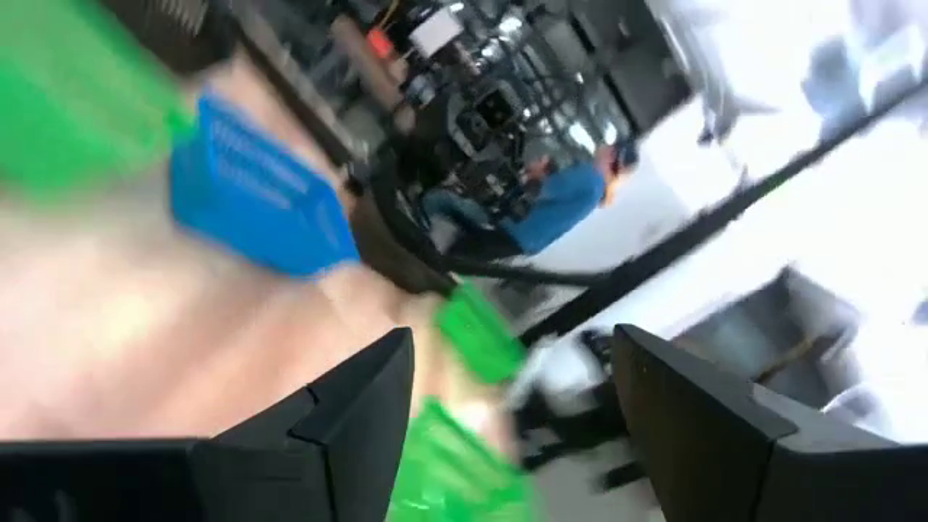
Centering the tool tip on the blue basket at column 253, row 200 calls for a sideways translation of 16.8 centimetres to the left.
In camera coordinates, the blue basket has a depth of 34.0 centimetres.
